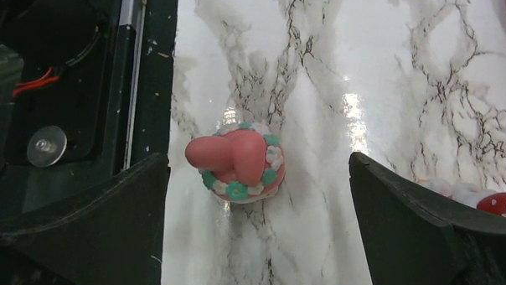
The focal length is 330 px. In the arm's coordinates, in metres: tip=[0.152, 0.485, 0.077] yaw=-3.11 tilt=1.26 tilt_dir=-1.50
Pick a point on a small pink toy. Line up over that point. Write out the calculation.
Small pink toy: pixel (239, 160)
Spot straight below the gripper: (257, 161)
Gap right in the image ≈ -0.008 m
Gap up in the image ≈ 0.000 m
Image right, in the arm's axes = (cos(yaw), sin(yaw)) = (cos(-3.11), sin(-3.11)) = (-1.000, -0.032)
Image up, in the arm's axes = (-sin(yaw), cos(yaw)) = (0.032, -1.000)
Move = gap right × image right + gap up × image up = -0.008 × (-1.000, -0.032) + 0.000 × (0.032, -1.000) = (0.008, 0.000) m
Target = tip + move = (0.152, 0.485) + (0.008, 0.000) = (0.160, 0.485) m
Distance to move = √(0.008² + 0.000²) = 0.008 m
Lined up before moving (within 0.02 m)? 0.008 < 0.02, so yes
